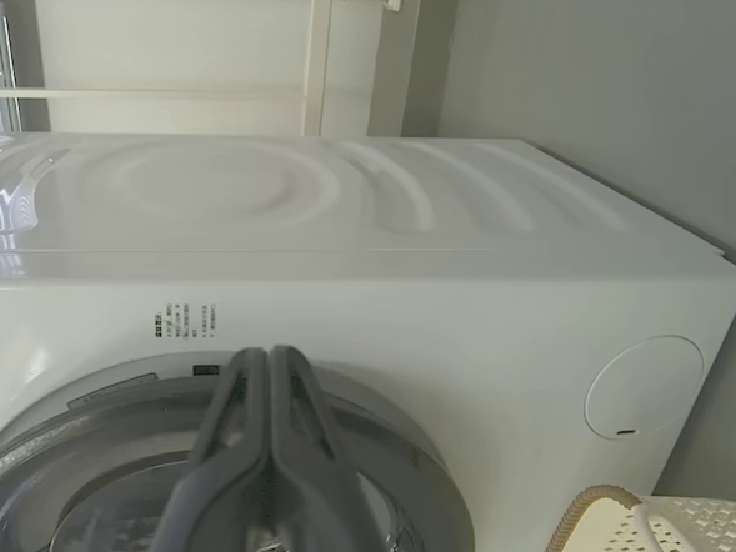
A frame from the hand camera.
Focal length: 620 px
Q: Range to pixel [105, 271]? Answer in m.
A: about 0.392 metres
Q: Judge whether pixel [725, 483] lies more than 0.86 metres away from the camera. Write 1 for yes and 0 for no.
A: 0
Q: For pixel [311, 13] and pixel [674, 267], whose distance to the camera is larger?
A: pixel [311, 13]
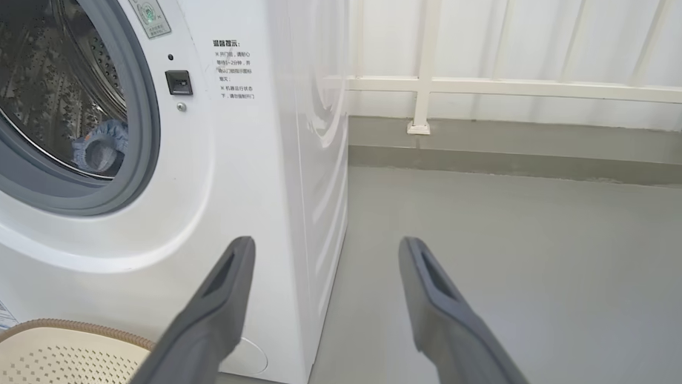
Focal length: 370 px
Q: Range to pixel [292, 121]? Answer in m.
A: about 0.321 metres
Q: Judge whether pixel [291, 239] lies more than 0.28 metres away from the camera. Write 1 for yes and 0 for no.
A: 1
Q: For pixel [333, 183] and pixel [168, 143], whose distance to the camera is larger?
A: pixel [333, 183]
